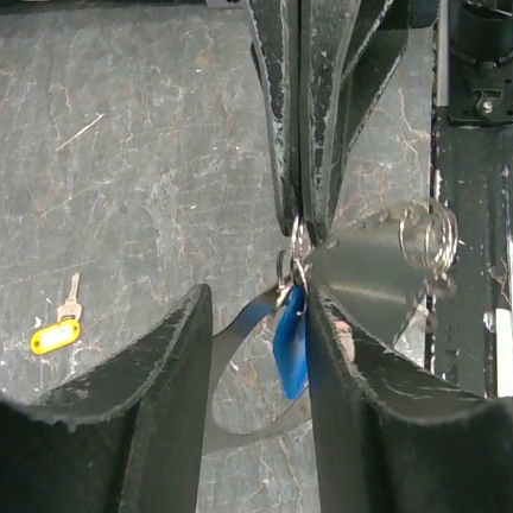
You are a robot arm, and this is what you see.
The along-axis distance from the fingertips to the gold key seen at 61,334 works out to 14 cm.
The left-right offset of the gold key seen at 61,334 with respect to the end effector is 18 cm left.
Relative to the camera, the blue key seen at 287,340 sits at a depth of 14 cm.
